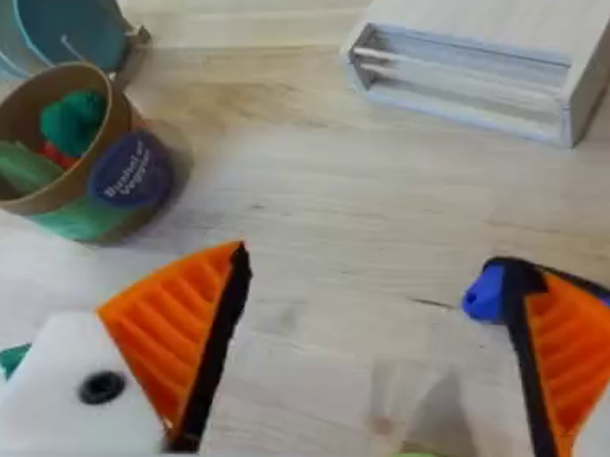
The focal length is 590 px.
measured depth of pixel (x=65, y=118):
47.1 centimeters
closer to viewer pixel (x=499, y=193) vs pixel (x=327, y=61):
pixel (x=499, y=193)
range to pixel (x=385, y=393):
37.4 centimeters
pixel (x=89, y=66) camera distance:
50.1 centimeters
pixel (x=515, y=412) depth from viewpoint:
33.6 centimeters
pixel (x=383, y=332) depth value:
39.3 centimeters
